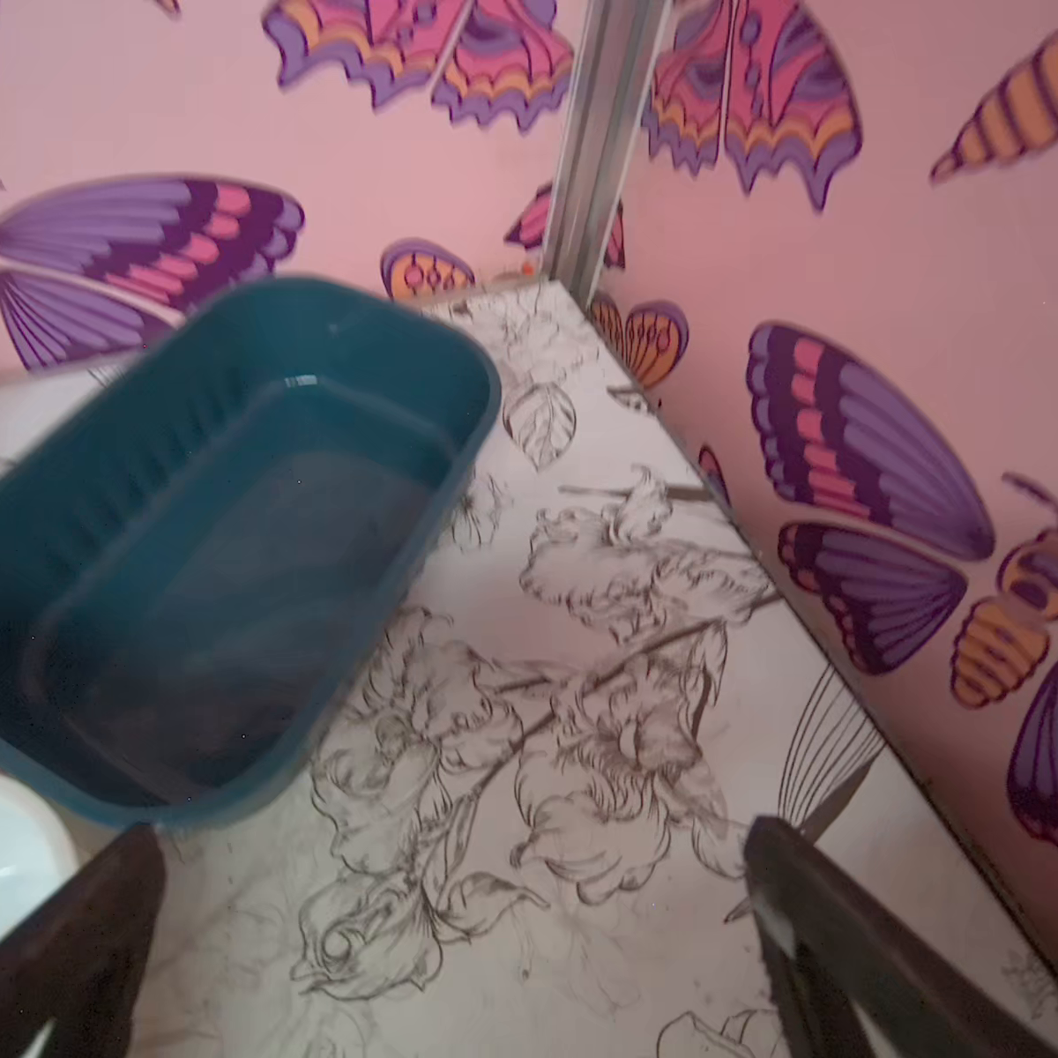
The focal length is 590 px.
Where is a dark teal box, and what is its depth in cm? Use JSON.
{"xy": [208, 549], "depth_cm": 30.8}
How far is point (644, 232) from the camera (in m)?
0.41
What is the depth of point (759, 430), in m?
0.34
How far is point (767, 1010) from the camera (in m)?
0.21
